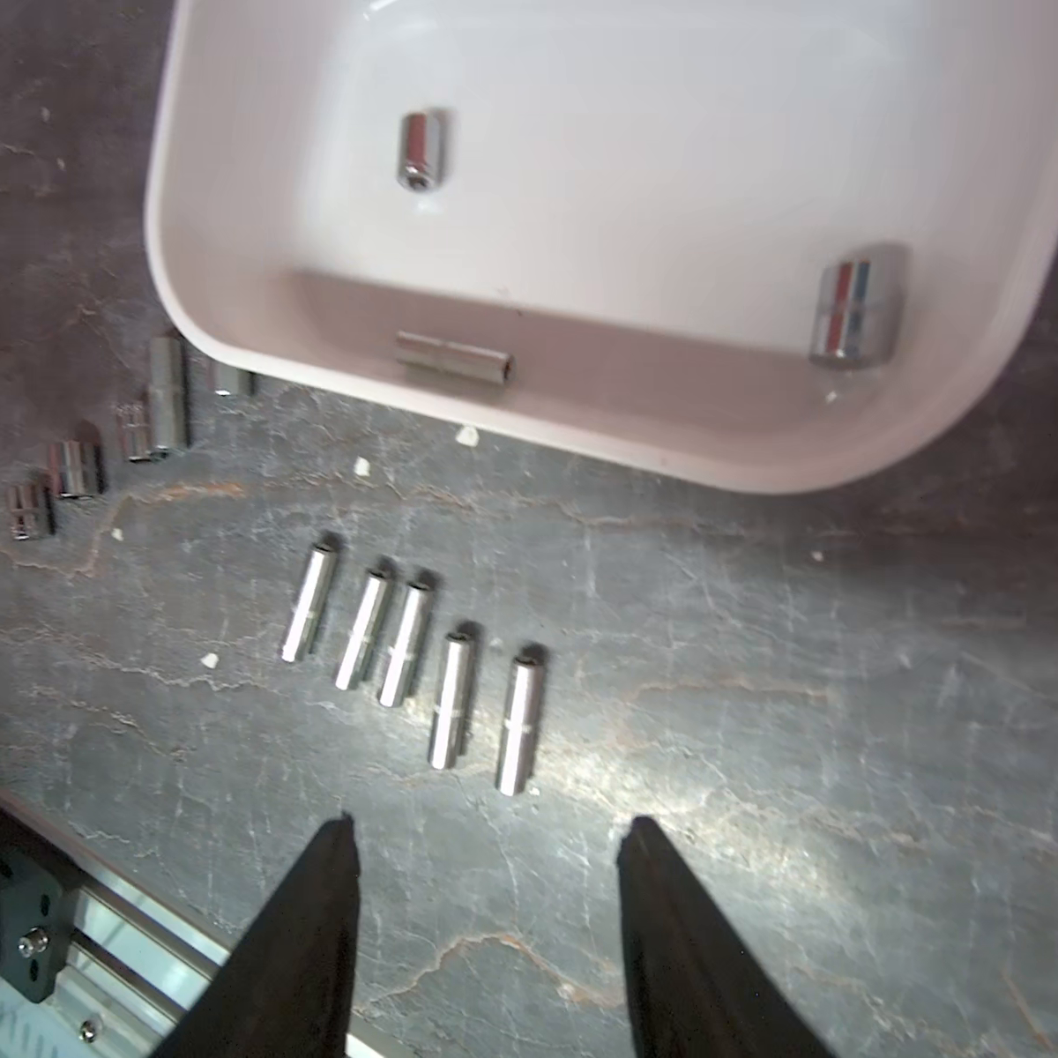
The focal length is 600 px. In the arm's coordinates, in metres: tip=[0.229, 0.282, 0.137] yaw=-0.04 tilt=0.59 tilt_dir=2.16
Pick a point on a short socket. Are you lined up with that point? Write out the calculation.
Short socket: at (421, 148)
Spot straight below the gripper: (613, 676)
Offset right in the picture ≈ -0.070 m
Offset up in the picture ≈ 0.184 m
Picture right, in the arm's axes = (cos(yaw), sin(yaw)) = (cos(-0.04), sin(-0.04)) = (0.999, -0.040)
Picture up, in the arm's axes = (-sin(yaw), cos(yaw)) = (0.040, 0.999)
Move = offset right · picture right + offset up · picture up = -0.070 · (0.999, -0.040) + 0.184 · (0.040, 0.999) = (-0.063, 0.187) m
New position = tip + move = (0.229, 0.282) + (-0.063, 0.187) = (0.166, 0.469) m
Length of the move = √((-0.063)² + 0.187²) = 0.197 m
Lined up (within 0.02 m)? 0.197 ≥ 0.02, so no
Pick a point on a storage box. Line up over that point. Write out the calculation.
Storage box: at (170, 220)
Spot straight below the gripper: (613, 676)
Offset right in the picture ≈ -0.135 m
Offset up in the picture ≈ 0.145 m
Picture right, in the arm's axes = (cos(yaw), sin(yaw)) = (cos(-0.04), sin(-0.04)) = (0.999, -0.040)
Picture up, in the arm's axes = (-sin(yaw), cos(yaw)) = (0.040, 0.999)
Move = offset right · picture right + offset up · picture up = -0.135 · (0.999, -0.040) + 0.145 · (0.040, 0.999) = (-0.129, 0.150) m
New position = tip + move = (0.229, 0.282) + (-0.129, 0.150) = (0.100, 0.432) m
Length of the move = √((-0.129)² + 0.150²) = 0.198 m
Lined up to begin with (within 0.02 m)? 0.198 ≥ 0.02, so no
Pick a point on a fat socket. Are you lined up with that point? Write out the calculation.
Fat socket: at (860, 308)
Spot straight below the gripper: (613, 676)
Offset right in the picture ≈ 0.073 m
Offset up in the picture ≈ 0.109 m
Picture right, in the arm's axes = (cos(yaw), sin(yaw)) = (cos(-0.04), sin(-0.04)) = (0.999, -0.040)
Picture up, in the arm's axes = (-sin(yaw), cos(yaw)) = (0.040, 0.999)
Move = offset right · picture right + offset up · picture up = 0.073 · (0.999, -0.040) + 0.109 · (0.040, 0.999) = (0.077, 0.106) m
New position = tip + move = (0.229, 0.282) + (0.077, 0.106) = (0.306, 0.388) m
Length of the move = √(0.077² + 0.106²) = 0.131 m
Lined up (within 0.02 m)? 0.131 ≥ 0.02, so no
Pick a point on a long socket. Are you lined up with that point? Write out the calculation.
Long socket: at (453, 358)
Spot straight below the gripper: (613, 676)
Offset right in the picture ≈ -0.059 m
Offset up in the picture ≈ 0.110 m
Picture right, in the arm's axes = (cos(yaw), sin(yaw)) = (cos(-0.04), sin(-0.04)) = (0.999, -0.040)
Picture up, in the arm's axes = (-sin(yaw), cos(yaw)) = (0.040, 0.999)
Move = offset right · picture right + offset up · picture up = -0.059 · (0.999, -0.040) + 0.110 · (0.040, 0.999) = (-0.055, 0.112) m
New position = tip + move = (0.229, 0.282) + (-0.055, 0.112) = (0.174, 0.394) m
Length of the move = √((-0.055)² + 0.112²) = 0.125 m
Lined up (within 0.02 m)? 0.125 ≥ 0.02, so no
